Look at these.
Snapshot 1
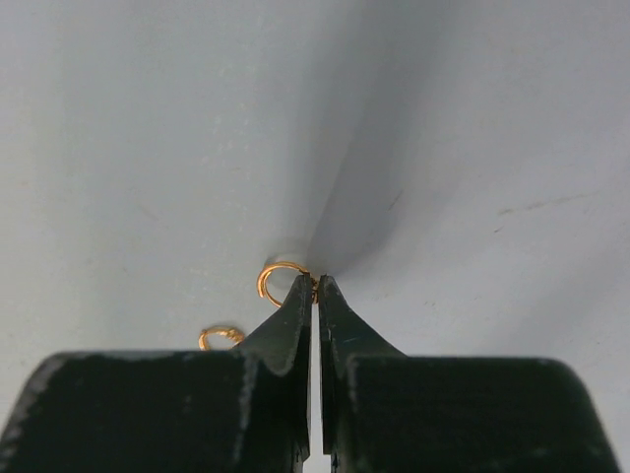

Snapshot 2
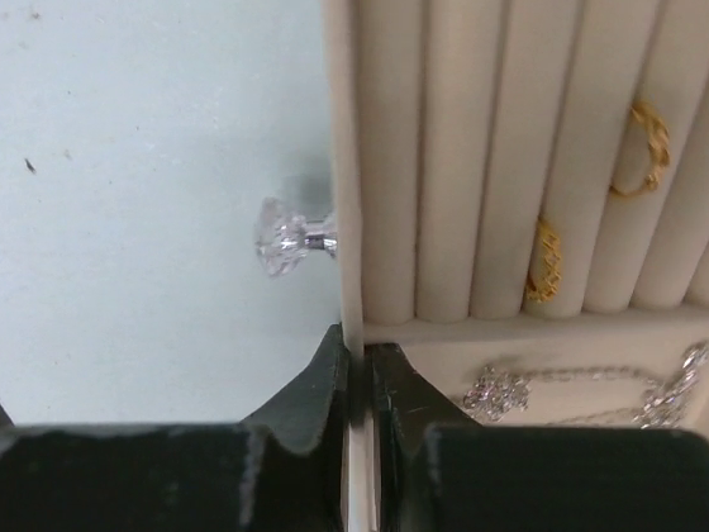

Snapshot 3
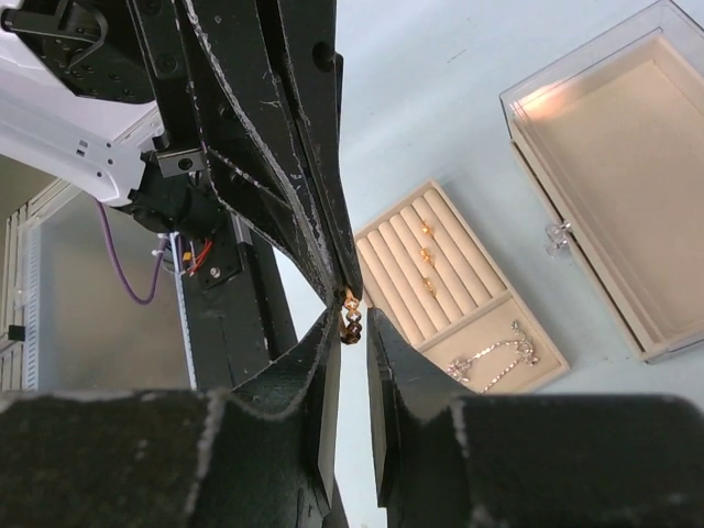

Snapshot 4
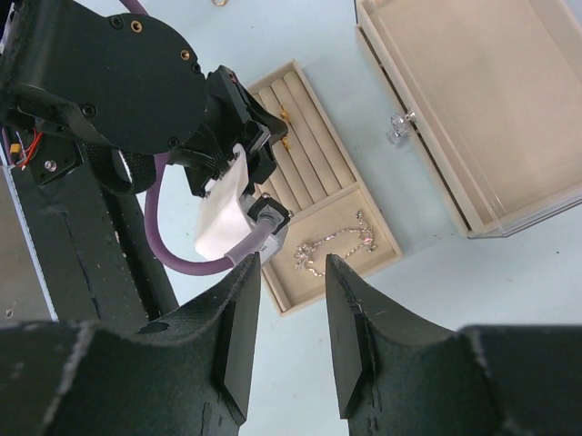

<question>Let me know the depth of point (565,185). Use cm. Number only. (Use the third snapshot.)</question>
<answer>36.7</answer>
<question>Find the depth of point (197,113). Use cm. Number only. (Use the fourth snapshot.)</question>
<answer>16.6</answer>
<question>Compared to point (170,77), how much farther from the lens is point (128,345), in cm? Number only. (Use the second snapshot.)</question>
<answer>4.2</answer>
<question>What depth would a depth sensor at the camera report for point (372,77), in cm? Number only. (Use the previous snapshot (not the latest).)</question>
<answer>57.0</answer>
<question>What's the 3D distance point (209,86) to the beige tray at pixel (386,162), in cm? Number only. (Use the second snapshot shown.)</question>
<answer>4.5</answer>
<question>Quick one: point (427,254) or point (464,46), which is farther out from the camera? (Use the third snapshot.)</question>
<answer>point (464,46)</answer>
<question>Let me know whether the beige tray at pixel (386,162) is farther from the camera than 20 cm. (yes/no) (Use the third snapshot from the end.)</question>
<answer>No.</answer>
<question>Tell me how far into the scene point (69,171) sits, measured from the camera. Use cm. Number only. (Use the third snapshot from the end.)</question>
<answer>12.1</answer>
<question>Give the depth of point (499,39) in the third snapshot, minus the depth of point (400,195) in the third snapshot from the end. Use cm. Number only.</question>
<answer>36.6</answer>
